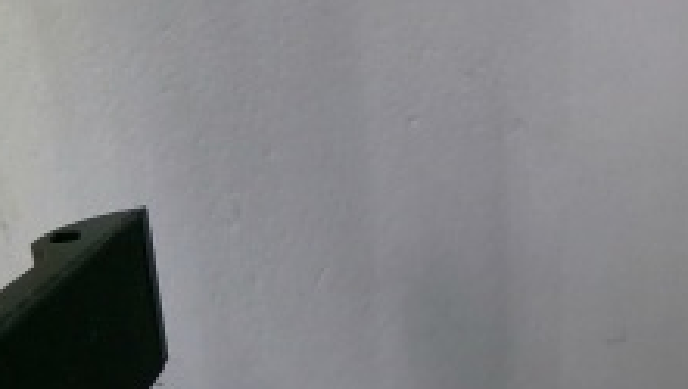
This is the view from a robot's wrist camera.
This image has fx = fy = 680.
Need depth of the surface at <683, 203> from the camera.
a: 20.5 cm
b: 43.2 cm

a

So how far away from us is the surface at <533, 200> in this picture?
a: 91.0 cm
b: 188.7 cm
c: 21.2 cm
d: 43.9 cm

c

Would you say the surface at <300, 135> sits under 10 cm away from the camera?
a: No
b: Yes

a

